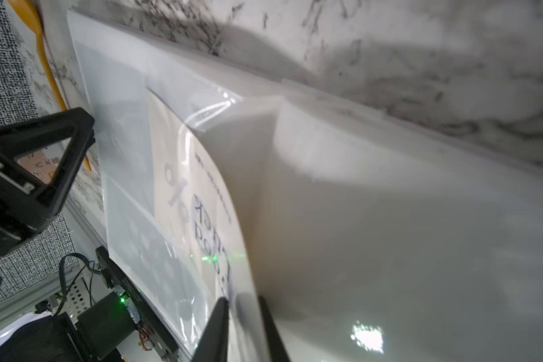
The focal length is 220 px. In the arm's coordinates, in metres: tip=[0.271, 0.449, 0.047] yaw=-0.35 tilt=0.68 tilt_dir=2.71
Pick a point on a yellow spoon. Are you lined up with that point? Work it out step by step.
Yellow spoon: pixel (23, 6)
Going straight down, the gripper lands at: (242, 313)
Offset right in the picture: about -0.272 m
Offset up in the picture: about 0.141 m
Picture right, in the arm's axes = (cos(yaw), sin(yaw)) = (cos(-0.35), sin(-0.35)) = (0.939, -0.343)
Picture up, in the arm's axes = (-sin(yaw), cos(yaw)) = (0.343, 0.939)
Move = offset right * picture right + offset up * picture up = -0.272 * (0.939, -0.343) + 0.141 * (0.343, 0.939) = (-0.207, 0.226) m
New position = tip + move = (0.271, 0.449) + (-0.207, 0.226) = (0.064, 0.675) m
Distance to move = sqrt((-0.207)^2 + 0.226^2) = 0.306 m
Lined up (within 0.02 m)? 0.306 >= 0.02, so no
